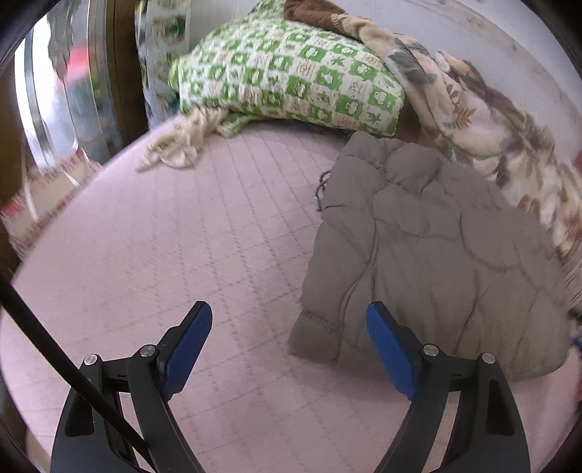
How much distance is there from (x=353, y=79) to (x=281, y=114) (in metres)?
0.164

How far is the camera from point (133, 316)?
180 mm

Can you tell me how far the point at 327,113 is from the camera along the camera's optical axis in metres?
0.357

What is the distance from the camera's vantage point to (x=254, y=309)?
0.211m

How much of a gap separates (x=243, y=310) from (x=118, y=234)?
208mm

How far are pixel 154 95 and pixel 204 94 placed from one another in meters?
0.359

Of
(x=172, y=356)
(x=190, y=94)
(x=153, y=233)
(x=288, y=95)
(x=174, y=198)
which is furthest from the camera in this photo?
(x=190, y=94)

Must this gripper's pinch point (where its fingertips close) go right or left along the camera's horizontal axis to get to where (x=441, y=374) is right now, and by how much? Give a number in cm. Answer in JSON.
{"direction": "right", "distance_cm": 5.3}

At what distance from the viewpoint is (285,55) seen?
304 mm

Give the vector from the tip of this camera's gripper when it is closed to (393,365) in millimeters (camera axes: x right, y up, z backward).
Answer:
(42, -14, 57)

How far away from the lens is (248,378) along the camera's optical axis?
16.6cm

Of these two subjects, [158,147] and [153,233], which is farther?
[158,147]

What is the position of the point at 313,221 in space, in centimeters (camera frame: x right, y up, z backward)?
(3.3, 2.9, -30.0)

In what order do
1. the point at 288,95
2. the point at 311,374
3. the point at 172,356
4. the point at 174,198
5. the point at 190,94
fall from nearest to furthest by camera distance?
1. the point at 172,356
2. the point at 311,374
3. the point at 174,198
4. the point at 288,95
5. the point at 190,94

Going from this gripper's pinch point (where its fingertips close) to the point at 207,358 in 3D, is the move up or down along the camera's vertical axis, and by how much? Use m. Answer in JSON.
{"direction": "down", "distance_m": 0.068}

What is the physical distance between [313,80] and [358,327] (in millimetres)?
379

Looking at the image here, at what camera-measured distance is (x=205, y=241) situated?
0.840 feet

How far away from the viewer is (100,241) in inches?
9.05

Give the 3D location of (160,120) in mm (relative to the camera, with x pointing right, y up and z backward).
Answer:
(-456, 437, -611)

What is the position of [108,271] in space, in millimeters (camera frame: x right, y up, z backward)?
(-219, -35, -205)

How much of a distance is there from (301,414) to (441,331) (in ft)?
0.433

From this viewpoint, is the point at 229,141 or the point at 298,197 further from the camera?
the point at 229,141

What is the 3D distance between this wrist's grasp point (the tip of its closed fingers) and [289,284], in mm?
104

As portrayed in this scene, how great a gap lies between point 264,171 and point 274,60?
224mm

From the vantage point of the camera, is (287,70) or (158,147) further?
(158,147)

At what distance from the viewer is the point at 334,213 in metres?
0.191

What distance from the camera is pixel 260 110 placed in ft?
1.290
